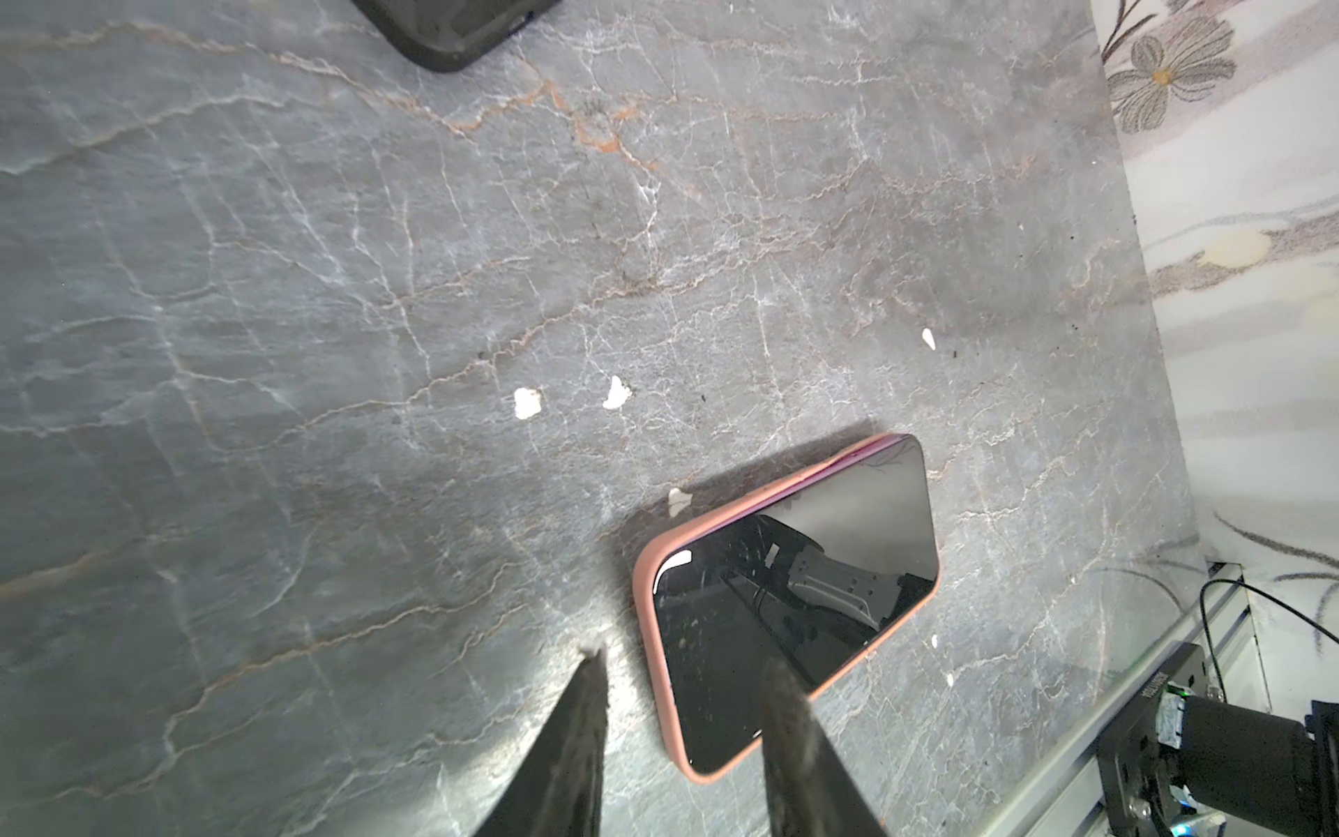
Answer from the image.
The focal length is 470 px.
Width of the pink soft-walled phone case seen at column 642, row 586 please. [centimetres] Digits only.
7.8

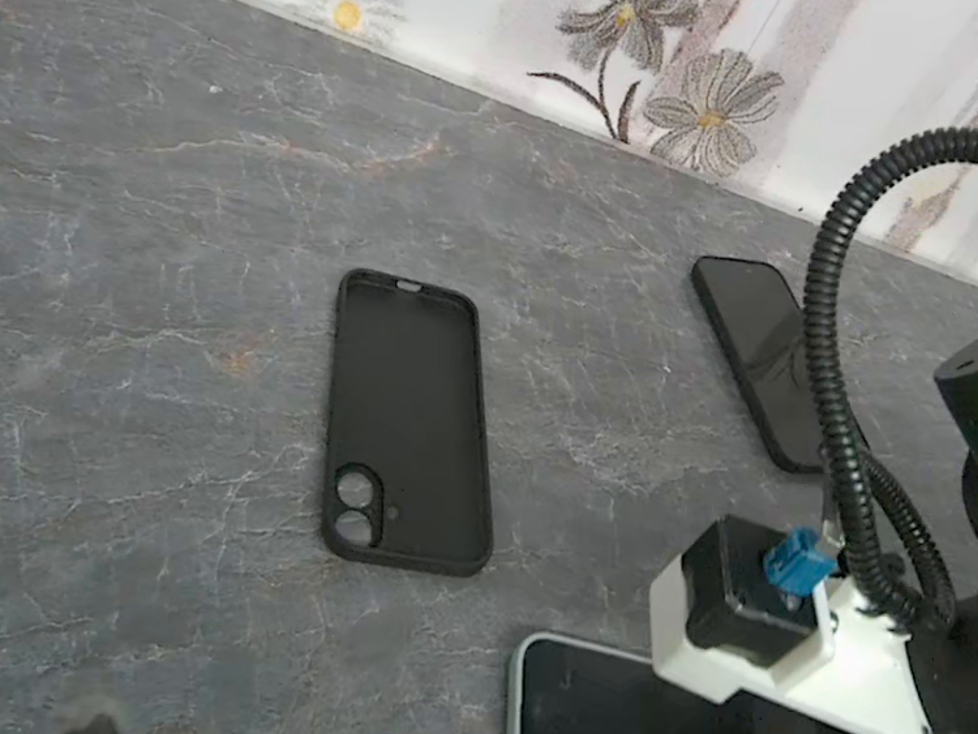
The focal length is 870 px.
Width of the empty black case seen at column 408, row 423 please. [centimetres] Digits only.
7.7

